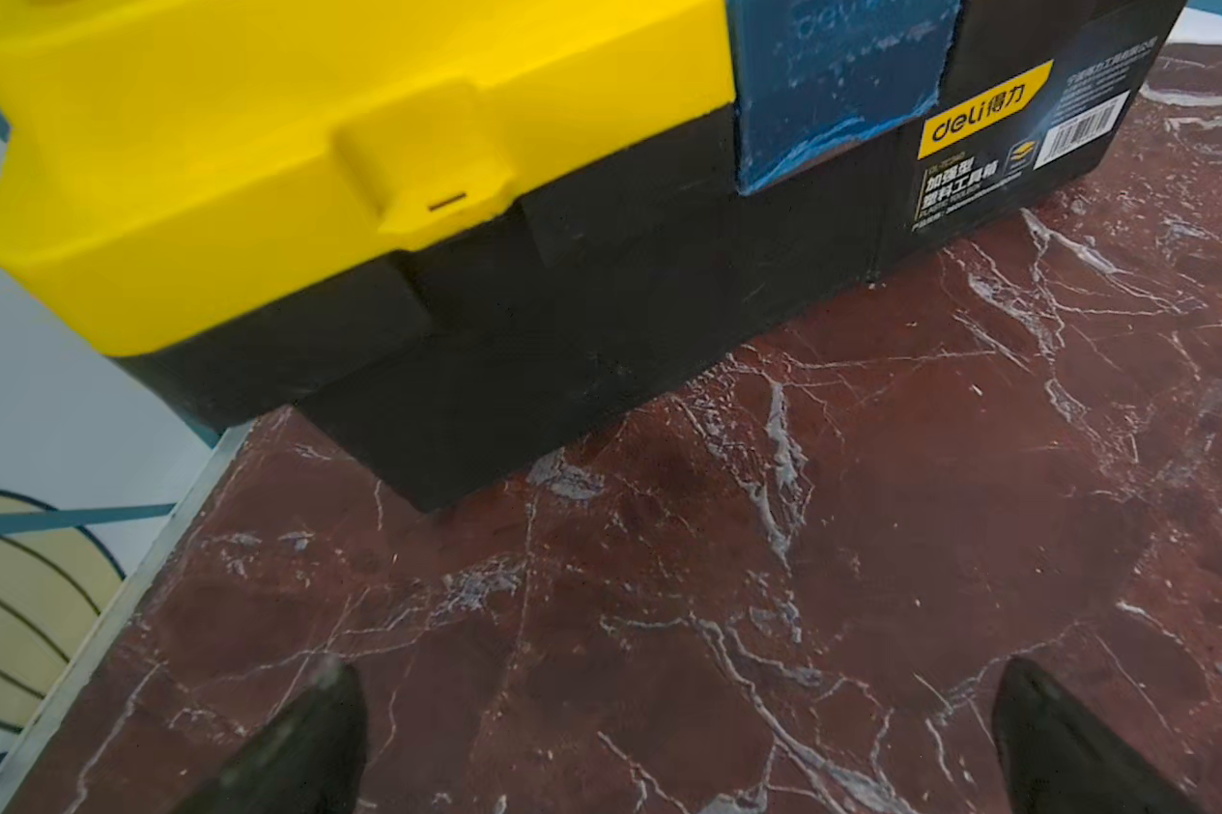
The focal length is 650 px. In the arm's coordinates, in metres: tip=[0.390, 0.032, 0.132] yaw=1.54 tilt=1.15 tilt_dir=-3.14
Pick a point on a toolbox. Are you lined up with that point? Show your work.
Toolbox: at (554, 42)
Spot straight below the gripper: (702, 783)
Offset right in the picture ≈ -0.022 m
Offset up in the picture ≈ 0.100 m
Picture right, in the arm's axes = (cos(yaw), sin(yaw)) = (cos(1.54), sin(1.54)) = (0.031, 1.000)
Picture up, in the arm's axes = (-sin(yaw), cos(yaw)) = (-1.000, 0.031)
Move = offset right × picture right + offset up × picture up = -0.022 × (0.031, 1.000) + 0.100 × (-1.000, 0.031) = (-0.101, -0.019) m
Goal = tip + move = (0.390, 0.032) + (-0.101, -0.019) = (0.289, 0.013) m
Length of the move = √((-0.101)² + (-0.019)²) = 0.103 m
Lined up (within 0.02 m)? 0.103 ≥ 0.02, so no
